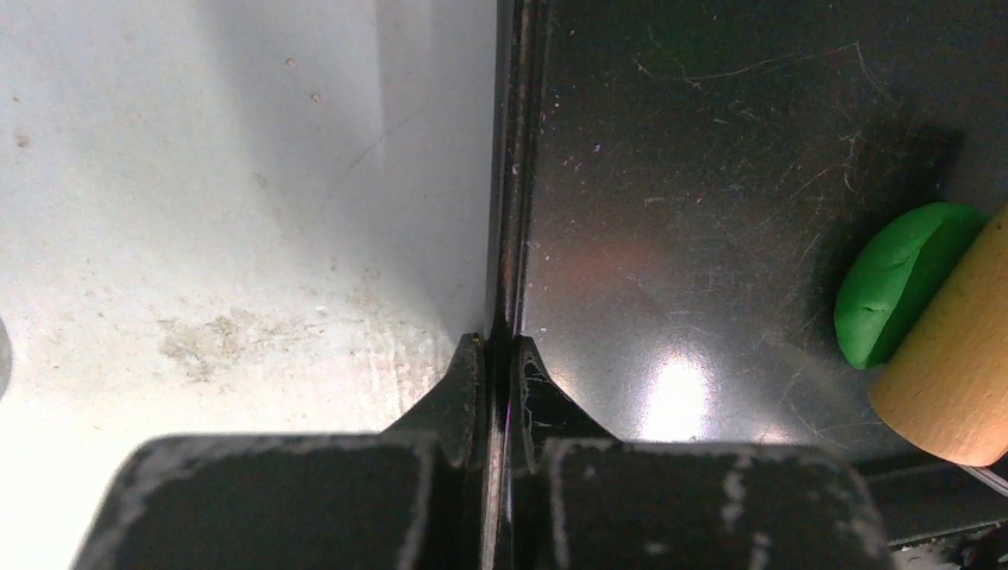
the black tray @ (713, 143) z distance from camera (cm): 14
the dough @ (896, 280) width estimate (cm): 3
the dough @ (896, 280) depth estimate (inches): 6
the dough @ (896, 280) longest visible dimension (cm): 6
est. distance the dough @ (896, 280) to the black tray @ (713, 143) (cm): 8
